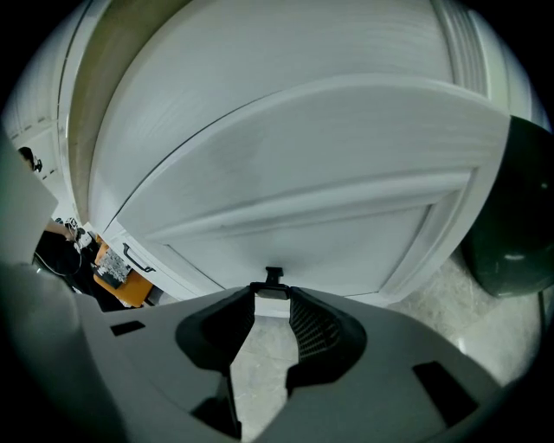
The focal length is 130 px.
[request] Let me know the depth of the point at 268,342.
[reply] ~44.9 cm
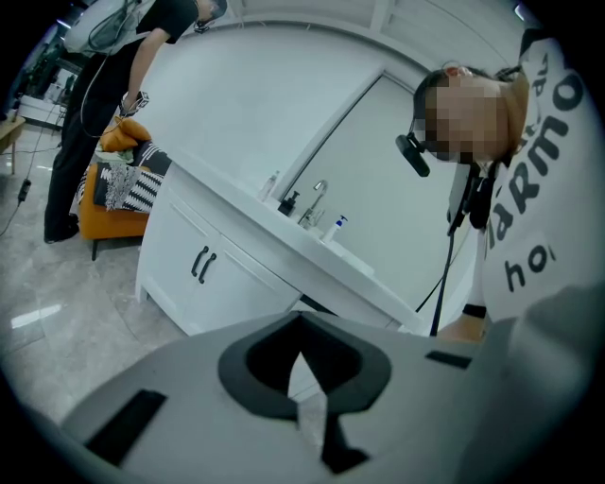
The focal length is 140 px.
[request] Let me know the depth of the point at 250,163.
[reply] ~81.5 cm
